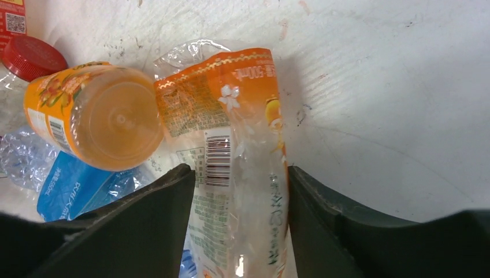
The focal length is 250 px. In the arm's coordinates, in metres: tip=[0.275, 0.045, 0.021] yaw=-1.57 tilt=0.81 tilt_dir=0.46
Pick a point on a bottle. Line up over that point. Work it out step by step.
Bottle: at (91, 103)
Going straight down, the gripper lands at: (238, 169)
Error right in the image ≈ -0.064 m
Error up in the image ≈ 0.039 m
Image right, in the arm's axes = (cos(yaw), sin(yaw)) = (cos(-1.57), sin(-1.57)) = (0.001, -1.000)
Image up, in the arm's axes = (-sin(yaw), cos(yaw)) = (1.000, 0.001)
Move = error right * image right + error up * image up = -0.064 * (0.001, -1.000) + 0.039 * (1.000, 0.001) = (0.039, 0.064) m
Goal = tip + move = (0.275, 0.045) + (0.039, 0.064) = (0.314, 0.109) m
Length of the move = sqrt(0.039^2 + 0.064^2) = 0.075 m
Lined up to begin with (within 0.02 m)? 0.075 >= 0.02, so no
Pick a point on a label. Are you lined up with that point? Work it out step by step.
Label: at (15, 18)
Going straight down, the gripper lands at: (238, 169)
Error right in the image ≈ -0.203 m
Error up in the image ≈ 0.107 m
Image right, in the arm's axes = (cos(yaw), sin(yaw)) = (cos(-1.57), sin(-1.57)) = (0.001, -1.000)
Image up, in the arm's axes = (-sin(yaw), cos(yaw)) = (1.000, 0.001)
Move = error right * image right + error up * image up = -0.203 * (0.001, -1.000) + 0.107 * (1.000, 0.001) = (0.107, 0.203) m
Goal = tip + move = (0.275, 0.045) + (0.107, 0.203) = (0.382, 0.248) m
Length of the move = sqrt(0.107^2 + 0.203^2) = 0.229 m
Lined up (within 0.02 m)? 0.229 >= 0.02, so no
